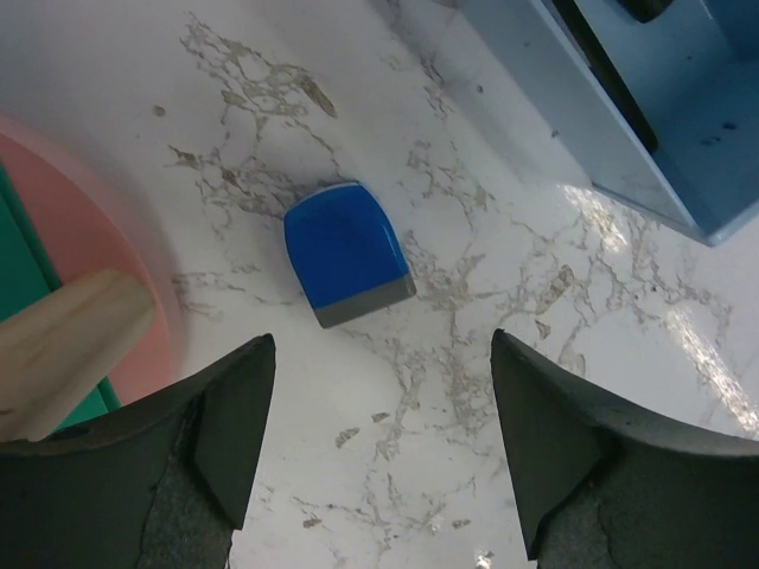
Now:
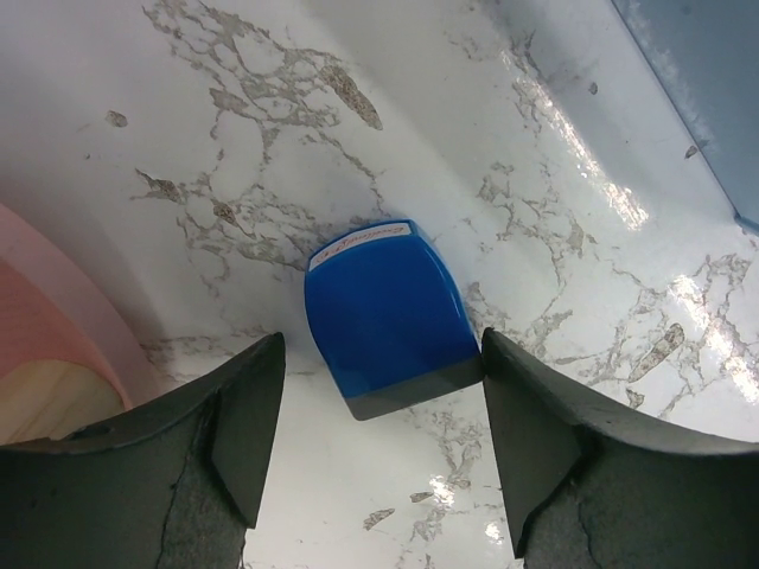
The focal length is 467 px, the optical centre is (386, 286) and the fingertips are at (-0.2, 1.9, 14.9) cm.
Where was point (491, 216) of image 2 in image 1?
[417, 179]
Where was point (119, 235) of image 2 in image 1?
[154, 193]
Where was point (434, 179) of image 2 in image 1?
[375, 153]
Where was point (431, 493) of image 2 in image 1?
[388, 414]
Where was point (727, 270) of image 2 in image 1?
[597, 222]
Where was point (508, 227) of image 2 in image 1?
[430, 187]
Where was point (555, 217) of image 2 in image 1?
[463, 180]
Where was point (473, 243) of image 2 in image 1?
[406, 200]
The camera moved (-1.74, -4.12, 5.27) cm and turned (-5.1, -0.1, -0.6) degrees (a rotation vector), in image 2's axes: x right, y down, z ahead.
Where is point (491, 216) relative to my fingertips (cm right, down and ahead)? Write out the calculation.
In image 1: (417, 179)
Lens distortion: small
With the camera's turn undone = (417, 179) rotated by (5.1, 0.1, 0.6) degrees = (420, 135)
Shift in y = 135 - 216 = -81 px
Pixels from centre = 135 - 286 = -151 px
Depth = (focal length * move down - pixels from centre * move ahead) / shift = (467 * (-4.12) - (-151) * 5.27) / (-81) = (-1924.04 - (-795.77)) / (-81) = -1128.27 / (-81) = 13.9 cm
Right of the camera = (x - centre x) * depth / focal length = (491 - 386) * 13.9 / 467 = 3.1 cm
Down from the camera = (y - centre y) * depth / focal length = (216 - 286) * 13.9 / 467 = -2.1 cm
Offset = (right, down, depth) - fingertips = (3.1, -2.1, 13.9) - (-0.2, 1.9, 14.9) = (3.3, -4.0, -1.0) cm
Between the fingers? no
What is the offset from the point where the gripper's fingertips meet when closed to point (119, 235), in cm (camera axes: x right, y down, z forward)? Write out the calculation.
In image 1: (154, 193)
Lens distortion: small
With the camera's turn undone = (154, 193) rotated by (5.1, 0.1, 0.6) degrees = (151, 146)
Shift in y = 146 - 235 = -89 px
Pixels from centre = 146 - 286 = -140 px
Depth = (focal length * move down - pixels from centre * move ahead) / shift = (467 * (-4.12) - (-140) * 5.27) / (-89) = (-1924.04 - (-737.8)) / (-89) = -1186.24 / (-89) = 13.3 cm
Right of the camera = (x - centre x) * depth / focal length = (119 - 386) * 13.3 / 467 = -7.6 cm
Down from the camera = (y - centre y) * depth / focal length = (235 - 286) * 13.3 / 467 = -1.5 cm
Offset = (right, down, depth) - fingertips = (-7.6, -1.5, 13.3) - (-0.2, 1.9, 14.9) = (-7.4, -3.4, -1.6) cm
Between the fingers? no
